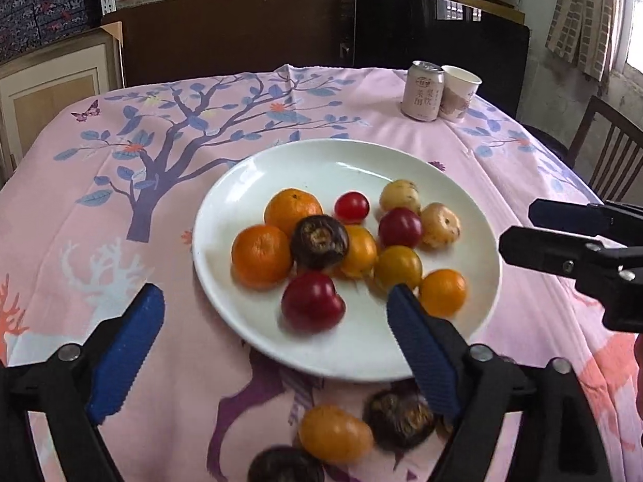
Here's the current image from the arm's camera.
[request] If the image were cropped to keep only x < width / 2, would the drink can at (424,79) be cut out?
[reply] yes
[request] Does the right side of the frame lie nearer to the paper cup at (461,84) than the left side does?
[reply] yes
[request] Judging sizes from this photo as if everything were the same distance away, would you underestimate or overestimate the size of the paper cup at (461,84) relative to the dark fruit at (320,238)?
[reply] underestimate
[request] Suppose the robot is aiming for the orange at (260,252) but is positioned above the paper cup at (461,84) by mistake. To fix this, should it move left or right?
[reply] left
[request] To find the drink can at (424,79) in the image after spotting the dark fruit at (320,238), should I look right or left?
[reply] right
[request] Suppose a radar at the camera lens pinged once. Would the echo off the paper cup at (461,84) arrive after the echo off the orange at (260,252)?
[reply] yes
